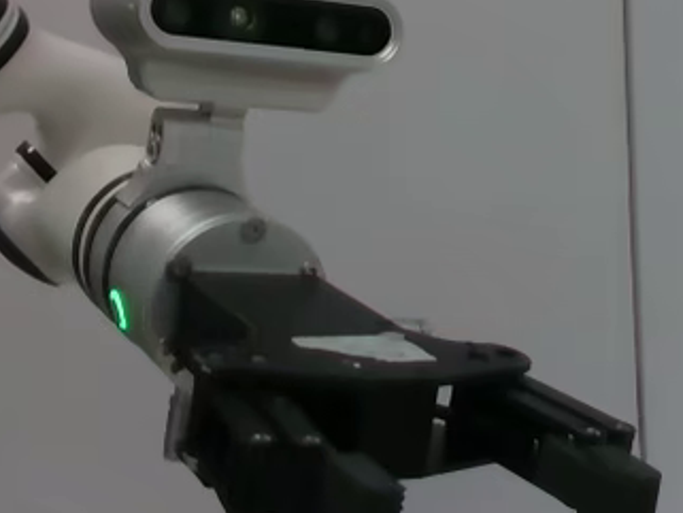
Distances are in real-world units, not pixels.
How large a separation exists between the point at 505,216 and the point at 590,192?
0.064 metres

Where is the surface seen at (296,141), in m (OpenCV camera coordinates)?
(-0.029, -0.075, 0.837)

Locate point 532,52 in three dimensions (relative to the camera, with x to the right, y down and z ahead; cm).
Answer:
(12.9, -13.8, 85.4)

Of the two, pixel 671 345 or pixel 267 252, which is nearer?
pixel 267 252

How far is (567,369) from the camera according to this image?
90.6cm

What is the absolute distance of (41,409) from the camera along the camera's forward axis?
82.7 centimetres

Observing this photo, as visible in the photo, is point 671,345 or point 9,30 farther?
point 671,345

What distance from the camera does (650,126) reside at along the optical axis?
882 millimetres

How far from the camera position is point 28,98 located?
1.817ft

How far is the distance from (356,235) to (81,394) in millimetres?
198

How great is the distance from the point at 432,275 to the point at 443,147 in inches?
3.45

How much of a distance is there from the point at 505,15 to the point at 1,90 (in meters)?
0.400

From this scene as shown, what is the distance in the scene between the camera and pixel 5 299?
80.7 centimetres

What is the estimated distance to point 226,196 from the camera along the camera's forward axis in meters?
0.486

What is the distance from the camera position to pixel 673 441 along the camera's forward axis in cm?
93.3

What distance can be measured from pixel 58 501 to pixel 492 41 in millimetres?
403

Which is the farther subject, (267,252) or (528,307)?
(528,307)

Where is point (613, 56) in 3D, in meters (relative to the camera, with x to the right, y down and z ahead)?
(0.186, -0.137, 0.865)

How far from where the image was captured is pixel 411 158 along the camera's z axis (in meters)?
0.854

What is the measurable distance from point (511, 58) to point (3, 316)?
0.361 metres

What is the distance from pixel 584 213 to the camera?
885 mm
